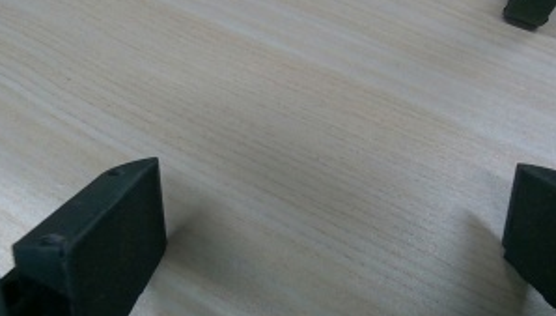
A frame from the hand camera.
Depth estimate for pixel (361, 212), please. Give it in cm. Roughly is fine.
About 10 centimeters.

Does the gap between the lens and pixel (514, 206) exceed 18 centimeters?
Nope.

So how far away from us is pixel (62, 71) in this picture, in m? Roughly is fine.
It's 0.13 meters away.

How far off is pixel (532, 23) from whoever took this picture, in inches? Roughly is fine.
I'd say 5 inches.

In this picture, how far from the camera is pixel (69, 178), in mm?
That's 111 millimeters.

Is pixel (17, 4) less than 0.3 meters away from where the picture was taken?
Yep.

